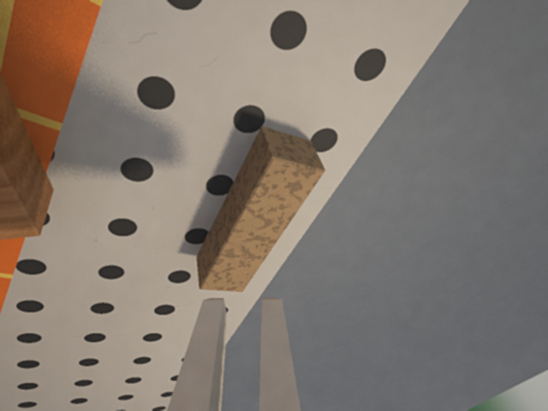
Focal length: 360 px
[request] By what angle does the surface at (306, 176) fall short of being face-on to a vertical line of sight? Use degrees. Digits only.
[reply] 0
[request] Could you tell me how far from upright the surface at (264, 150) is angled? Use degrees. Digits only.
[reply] 0
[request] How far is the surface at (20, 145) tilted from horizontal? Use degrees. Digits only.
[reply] 90
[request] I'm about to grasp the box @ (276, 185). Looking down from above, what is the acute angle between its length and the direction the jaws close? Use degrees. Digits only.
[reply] 64
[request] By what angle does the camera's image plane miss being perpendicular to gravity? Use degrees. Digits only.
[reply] 47
